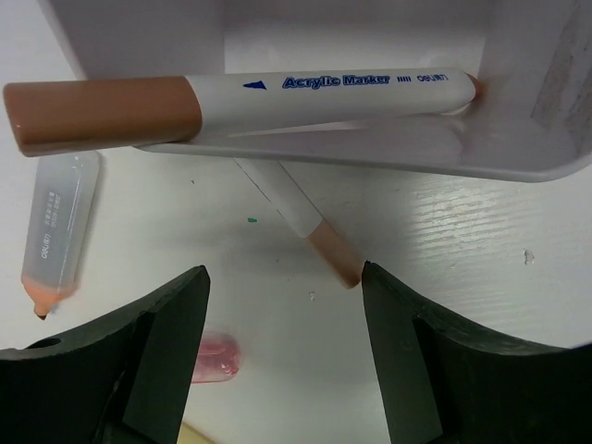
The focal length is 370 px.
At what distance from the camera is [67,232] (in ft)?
0.555

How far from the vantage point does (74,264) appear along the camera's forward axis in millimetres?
179

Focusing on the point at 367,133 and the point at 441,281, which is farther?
the point at 441,281

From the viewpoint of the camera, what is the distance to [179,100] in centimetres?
6.9

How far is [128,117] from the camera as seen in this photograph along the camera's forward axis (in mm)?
65

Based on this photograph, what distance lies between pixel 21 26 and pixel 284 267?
139mm

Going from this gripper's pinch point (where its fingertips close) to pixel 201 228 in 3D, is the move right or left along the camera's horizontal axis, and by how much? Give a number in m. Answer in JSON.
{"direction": "left", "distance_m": 0.038}

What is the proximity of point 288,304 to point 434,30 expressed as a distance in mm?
126

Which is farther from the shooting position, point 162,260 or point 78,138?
point 162,260

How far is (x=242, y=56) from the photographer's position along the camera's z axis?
0.422 feet

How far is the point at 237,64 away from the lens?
13.0cm

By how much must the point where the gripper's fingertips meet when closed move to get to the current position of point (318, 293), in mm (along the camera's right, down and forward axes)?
(15, 13, 20)

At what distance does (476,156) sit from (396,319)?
1.88 inches

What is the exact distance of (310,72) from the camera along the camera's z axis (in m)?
0.087

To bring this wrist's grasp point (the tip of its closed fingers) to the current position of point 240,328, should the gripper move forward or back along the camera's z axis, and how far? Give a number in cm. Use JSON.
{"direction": "forward", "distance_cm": 3.5}

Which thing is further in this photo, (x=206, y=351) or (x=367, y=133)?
(x=206, y=351)

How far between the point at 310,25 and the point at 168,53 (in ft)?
0.177

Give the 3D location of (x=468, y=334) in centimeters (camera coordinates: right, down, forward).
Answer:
(3.6, 2.3, 7.8)

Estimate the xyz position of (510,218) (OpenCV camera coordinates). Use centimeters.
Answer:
(8.3, -0.2, 14.2)

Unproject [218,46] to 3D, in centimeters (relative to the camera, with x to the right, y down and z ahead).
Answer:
(-2.7, -6.0, 12.3)

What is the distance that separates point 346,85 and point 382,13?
1.88 inches

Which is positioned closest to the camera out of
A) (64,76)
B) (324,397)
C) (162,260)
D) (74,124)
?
(74,124)

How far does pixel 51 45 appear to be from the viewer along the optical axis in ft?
0.454

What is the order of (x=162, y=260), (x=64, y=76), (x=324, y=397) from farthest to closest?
(x=324, y=397) → (x=162, y=260) → (x=64, y=76)

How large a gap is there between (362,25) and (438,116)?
3.9 cm

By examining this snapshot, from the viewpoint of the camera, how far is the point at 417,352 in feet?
0.269

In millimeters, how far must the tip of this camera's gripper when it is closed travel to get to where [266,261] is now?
19
